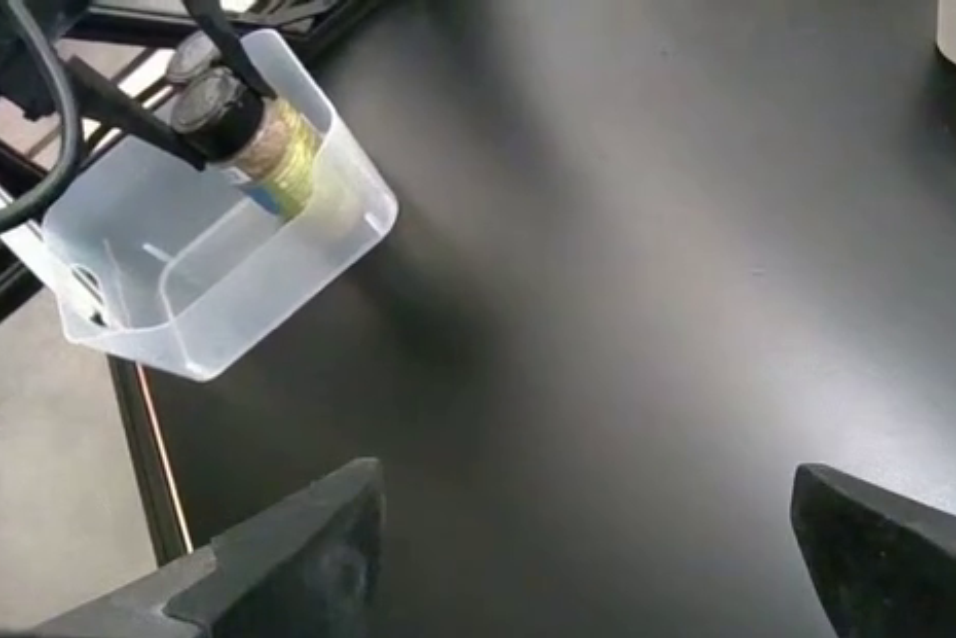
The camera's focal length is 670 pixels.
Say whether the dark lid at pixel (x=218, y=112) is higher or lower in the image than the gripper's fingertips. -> higher
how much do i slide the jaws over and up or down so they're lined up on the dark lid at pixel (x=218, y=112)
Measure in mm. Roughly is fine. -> 166 mm left and 62 mm up
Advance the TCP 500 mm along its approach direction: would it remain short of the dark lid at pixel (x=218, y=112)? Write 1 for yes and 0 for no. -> 0
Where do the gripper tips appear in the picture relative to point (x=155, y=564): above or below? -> above
